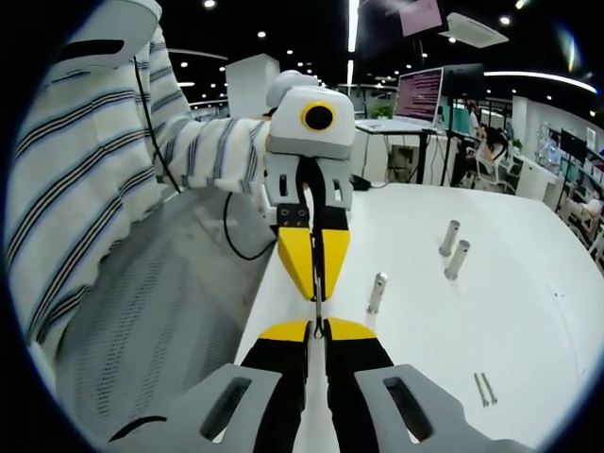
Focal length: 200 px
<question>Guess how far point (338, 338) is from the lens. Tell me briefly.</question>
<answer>I'd say 0.086 m.</answer>
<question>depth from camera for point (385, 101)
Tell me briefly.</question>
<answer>The depth is 4.196 m.</answer>
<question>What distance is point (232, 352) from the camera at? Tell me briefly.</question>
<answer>Maybe 0.219 m.</answer>
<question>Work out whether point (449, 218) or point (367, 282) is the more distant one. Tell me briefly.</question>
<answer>Point (449, 218) is more distant.</answer>
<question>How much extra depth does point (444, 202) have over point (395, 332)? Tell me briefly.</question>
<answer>0.259 m, approximately.</answer>
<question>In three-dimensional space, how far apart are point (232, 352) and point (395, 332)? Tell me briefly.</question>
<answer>It's about 0.213 m.</answer>
